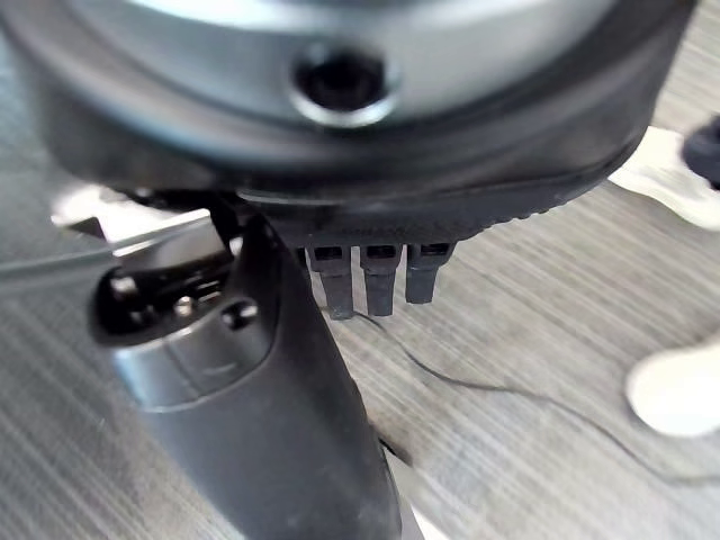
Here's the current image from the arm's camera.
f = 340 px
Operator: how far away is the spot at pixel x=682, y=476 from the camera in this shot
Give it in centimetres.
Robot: Approximately 45 cm.
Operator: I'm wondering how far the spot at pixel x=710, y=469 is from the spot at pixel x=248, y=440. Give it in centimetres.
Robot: Approximately 68 cm.
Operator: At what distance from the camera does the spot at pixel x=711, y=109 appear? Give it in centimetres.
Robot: Approximately 63 cm.
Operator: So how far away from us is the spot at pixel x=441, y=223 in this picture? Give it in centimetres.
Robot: Approximately 7 cm.
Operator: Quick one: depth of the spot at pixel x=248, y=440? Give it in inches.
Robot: Approximately 2 in.
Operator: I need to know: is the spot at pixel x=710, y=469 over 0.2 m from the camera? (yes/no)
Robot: Yes.
